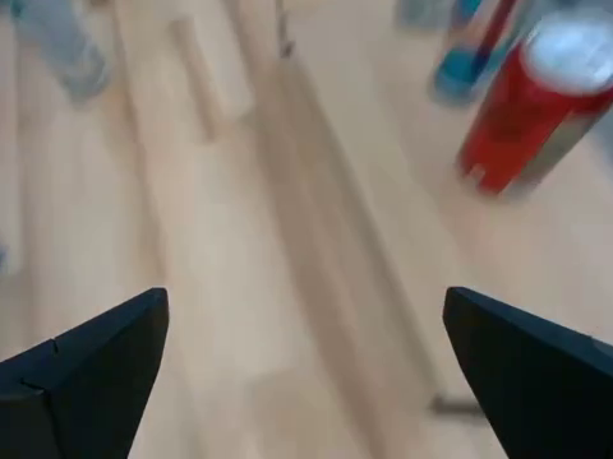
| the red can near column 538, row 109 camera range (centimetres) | 24.9 |
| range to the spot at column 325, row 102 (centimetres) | 39.2 |
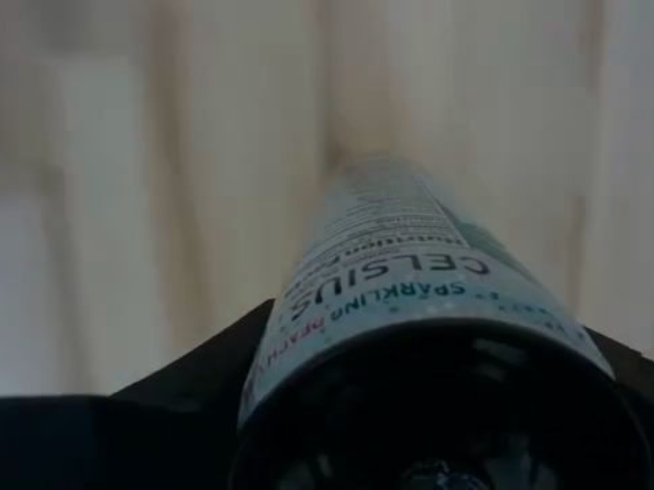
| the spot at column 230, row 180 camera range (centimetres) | 23.5 |
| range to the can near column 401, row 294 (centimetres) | 5.9 |
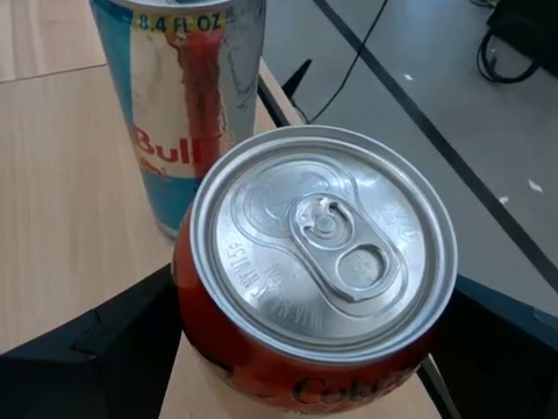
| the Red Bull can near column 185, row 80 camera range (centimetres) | 11.3 |
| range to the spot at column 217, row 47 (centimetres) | 10.8 |
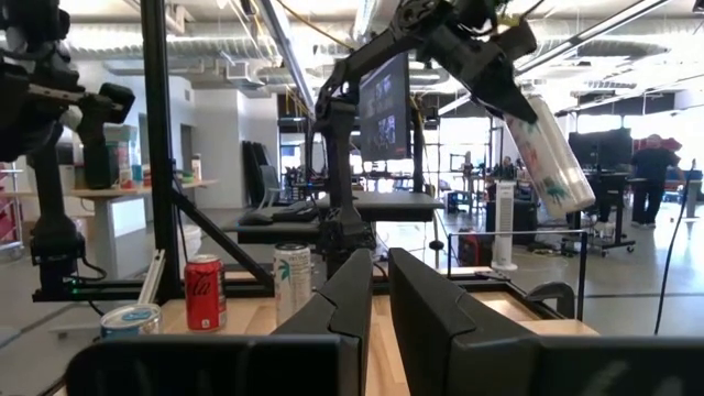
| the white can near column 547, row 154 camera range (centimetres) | 44.7 |
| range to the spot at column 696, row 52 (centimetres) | 454.3 |
